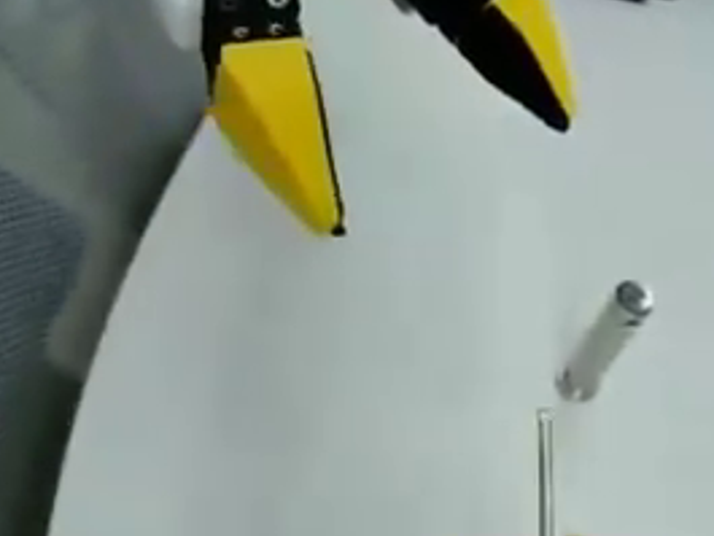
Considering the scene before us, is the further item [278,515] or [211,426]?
[211,426]

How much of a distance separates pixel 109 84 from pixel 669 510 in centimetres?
32.0

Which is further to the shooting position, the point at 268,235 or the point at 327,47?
the point at 327,47

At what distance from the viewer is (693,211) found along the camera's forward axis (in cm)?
25.7

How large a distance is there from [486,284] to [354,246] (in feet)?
0.20

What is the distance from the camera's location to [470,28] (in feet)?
0.54

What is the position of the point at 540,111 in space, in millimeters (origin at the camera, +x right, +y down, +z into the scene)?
(54, -49, 165)

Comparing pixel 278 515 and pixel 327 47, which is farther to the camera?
pixel 327 47

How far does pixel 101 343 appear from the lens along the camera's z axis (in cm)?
22.8

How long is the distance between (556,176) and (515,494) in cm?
16.0

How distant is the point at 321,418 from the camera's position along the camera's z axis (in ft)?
0.68

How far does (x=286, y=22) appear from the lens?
132mm

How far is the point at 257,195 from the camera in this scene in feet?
0.89

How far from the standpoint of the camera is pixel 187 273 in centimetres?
24.6

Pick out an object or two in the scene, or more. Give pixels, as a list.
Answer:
- thin cotter pin [545,483]

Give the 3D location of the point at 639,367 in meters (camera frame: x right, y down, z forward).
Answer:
(0.113, 0.041, 0.209)

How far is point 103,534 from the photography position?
182 millimetres

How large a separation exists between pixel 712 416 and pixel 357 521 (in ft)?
0.48
